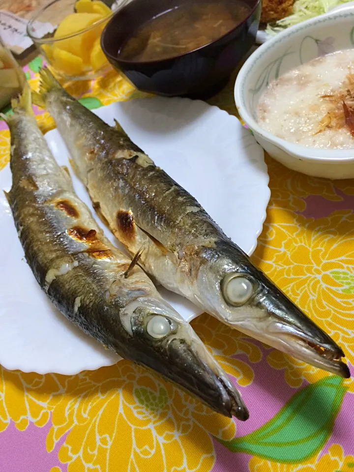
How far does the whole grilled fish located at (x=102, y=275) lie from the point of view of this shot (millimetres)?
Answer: The z-distance from the camera to the whole grilled fish located at (x=102, y=275) is 325 millimetres.
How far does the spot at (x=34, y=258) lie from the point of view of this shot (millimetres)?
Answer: The z-distance from the camera to the spot at (x=34, y=258) is 352 millimetres.
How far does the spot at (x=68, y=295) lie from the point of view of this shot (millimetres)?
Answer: The z-distance from the camera to the spot at (x=68, y=295) is 324 millimetres.
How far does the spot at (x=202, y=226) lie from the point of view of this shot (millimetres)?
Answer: The z-distance from the camera to the spot at (x=202, y=226) is 321 millimetres.
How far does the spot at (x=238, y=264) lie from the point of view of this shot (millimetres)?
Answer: The z-distance from the camera to the spot at (x=238, y=264) is 293 millimetres.
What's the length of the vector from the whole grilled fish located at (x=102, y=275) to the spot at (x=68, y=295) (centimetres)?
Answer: The 3D distance between the whole grilled fish located at (x=102, y=275) and the spot at (x=68, y=295) comes to 2.3 centimetres.
